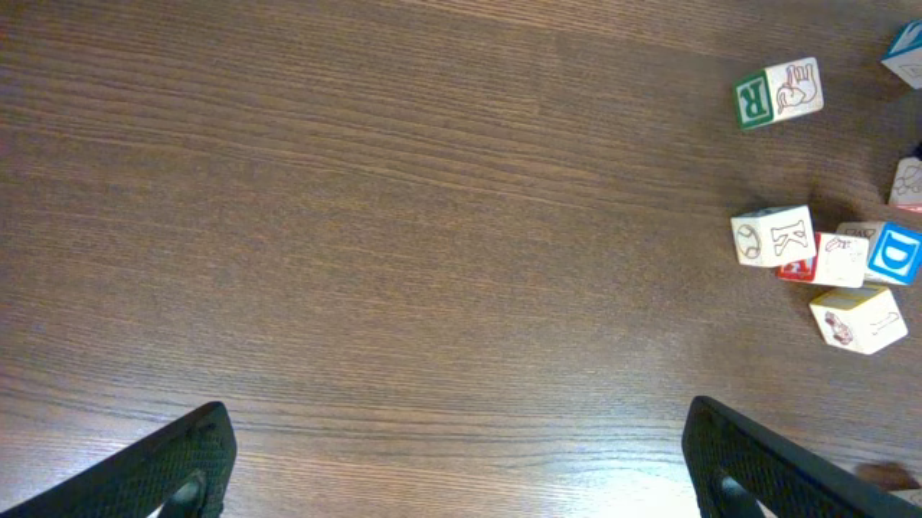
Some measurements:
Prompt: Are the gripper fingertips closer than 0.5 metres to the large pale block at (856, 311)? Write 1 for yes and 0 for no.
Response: 1

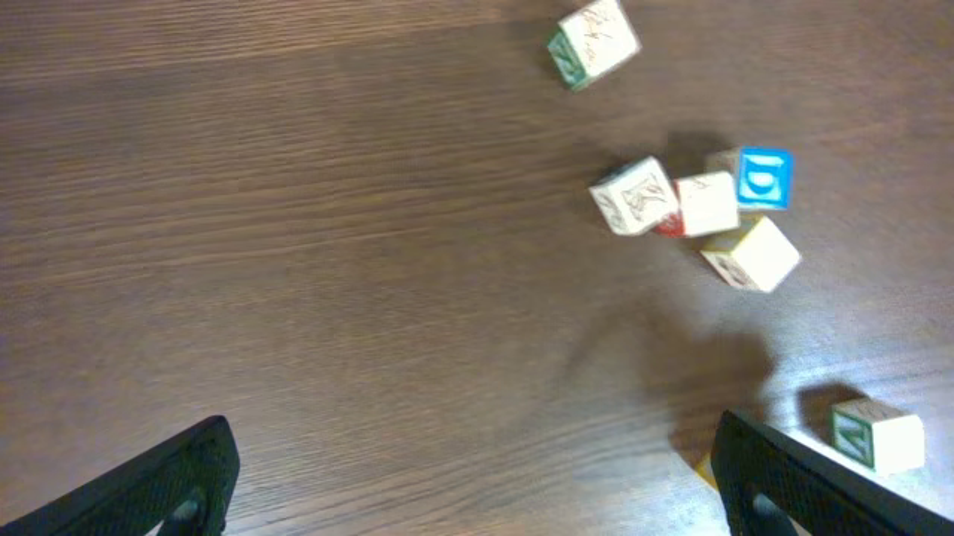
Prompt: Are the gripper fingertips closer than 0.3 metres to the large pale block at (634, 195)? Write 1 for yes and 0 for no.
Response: 1

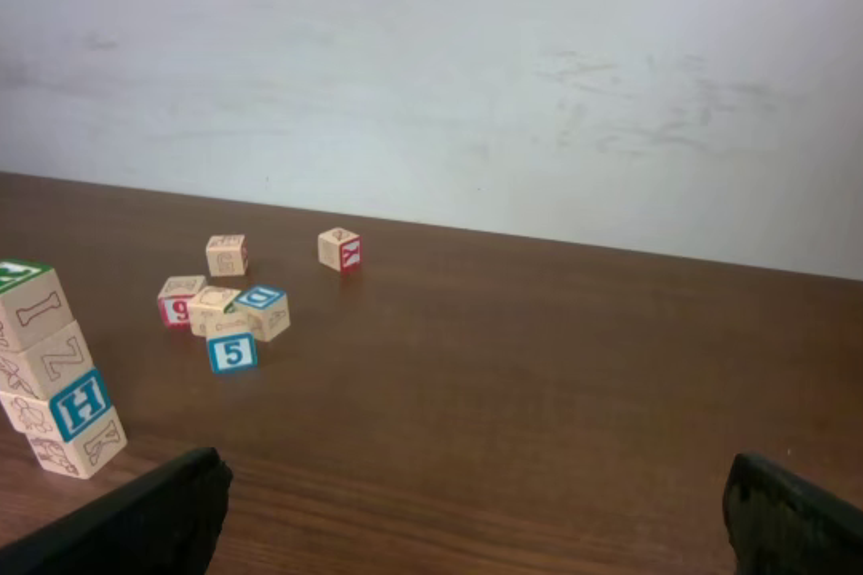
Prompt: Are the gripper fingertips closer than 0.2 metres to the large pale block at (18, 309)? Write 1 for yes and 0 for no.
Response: 0

